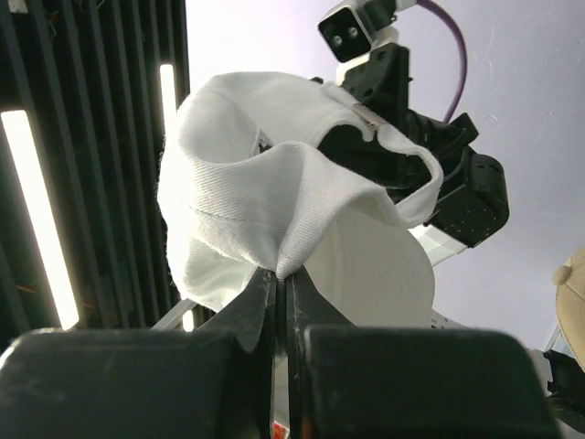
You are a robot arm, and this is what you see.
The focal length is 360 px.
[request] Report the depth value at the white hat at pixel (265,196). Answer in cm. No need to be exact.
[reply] Around 12cm.
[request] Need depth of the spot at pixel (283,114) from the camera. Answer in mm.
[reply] Its depth is about 183mm.
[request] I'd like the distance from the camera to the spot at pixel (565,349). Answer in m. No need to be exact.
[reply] I'd say 0.75m.
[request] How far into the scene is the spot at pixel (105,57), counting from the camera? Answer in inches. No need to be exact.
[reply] The camera is 78in from the spot at pixel (105,57).
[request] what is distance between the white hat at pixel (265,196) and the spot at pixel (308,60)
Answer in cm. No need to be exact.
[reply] Close to 71cm.
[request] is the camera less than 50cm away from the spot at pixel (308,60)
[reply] No
